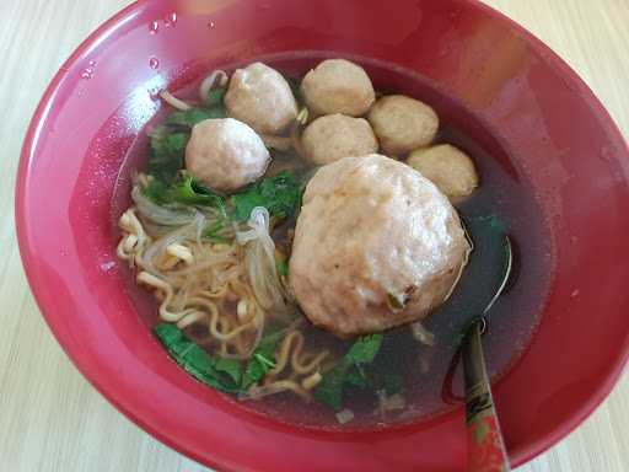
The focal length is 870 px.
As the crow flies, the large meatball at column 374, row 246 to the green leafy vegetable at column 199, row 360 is 0.08 m.
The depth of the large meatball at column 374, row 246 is 0.32 m.
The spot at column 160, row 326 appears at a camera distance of 0.35 m.
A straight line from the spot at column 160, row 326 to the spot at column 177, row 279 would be 0.03 m long.
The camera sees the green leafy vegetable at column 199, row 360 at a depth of 0.34 m.
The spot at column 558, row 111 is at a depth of 0.37 m.
